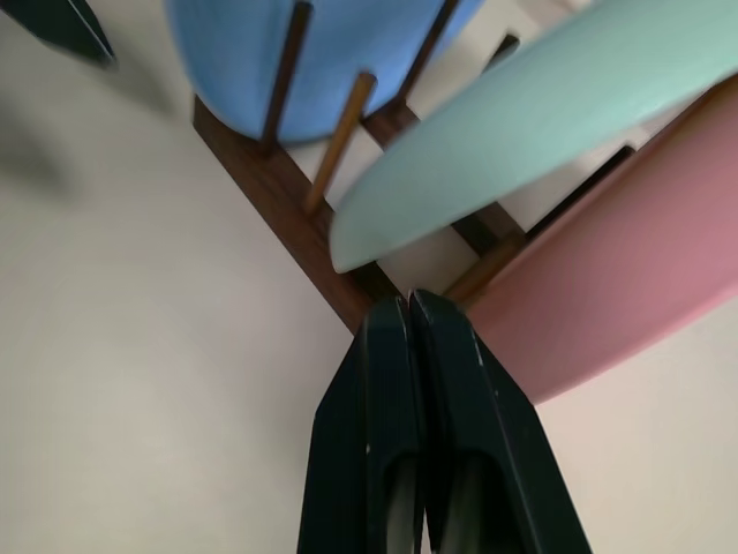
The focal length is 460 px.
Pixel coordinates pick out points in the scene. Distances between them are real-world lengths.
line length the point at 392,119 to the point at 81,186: 6.7 inches
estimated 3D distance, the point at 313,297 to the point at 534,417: 6.7 inches
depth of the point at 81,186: 8.1 inches
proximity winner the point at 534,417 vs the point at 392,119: the point at 534,417
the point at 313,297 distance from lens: 8.9 inches
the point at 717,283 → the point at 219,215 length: 8.0 inches
